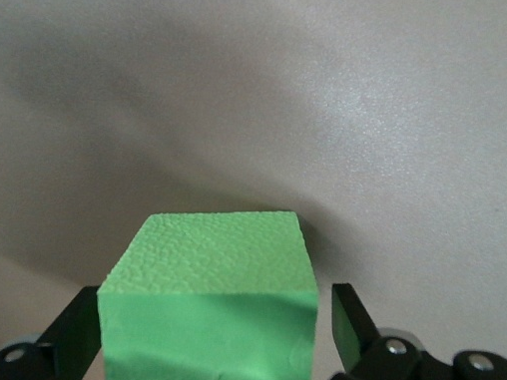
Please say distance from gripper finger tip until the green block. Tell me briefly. The green block sits 0.064 meters from the gripper's fingertips.
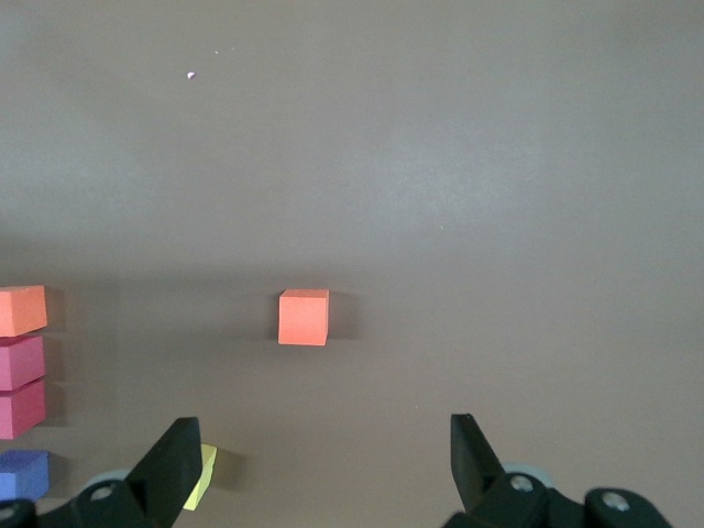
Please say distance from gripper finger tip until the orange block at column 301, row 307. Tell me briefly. The orange block at column 301, row 307 sits 0.377 meters from the gripper's fingertips.
